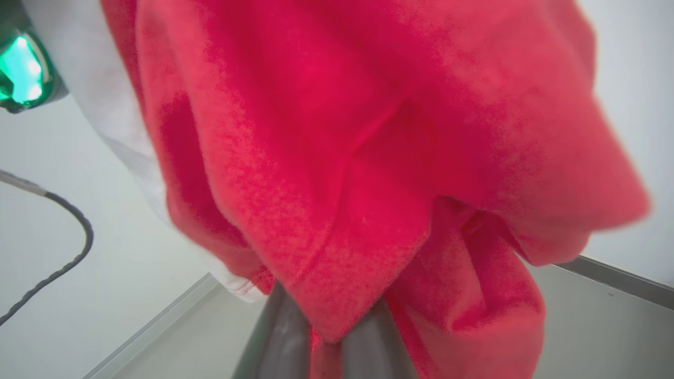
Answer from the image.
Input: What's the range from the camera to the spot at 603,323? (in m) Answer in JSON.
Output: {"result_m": 0.439}
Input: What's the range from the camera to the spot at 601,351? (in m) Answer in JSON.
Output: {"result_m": 0.412}
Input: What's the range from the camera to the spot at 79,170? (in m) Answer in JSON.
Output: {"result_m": 0.483}
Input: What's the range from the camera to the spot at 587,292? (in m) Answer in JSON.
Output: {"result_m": 0.486}
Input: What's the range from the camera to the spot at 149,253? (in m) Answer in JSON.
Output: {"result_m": 0.660}
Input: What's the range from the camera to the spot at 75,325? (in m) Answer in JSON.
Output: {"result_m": 0.532}
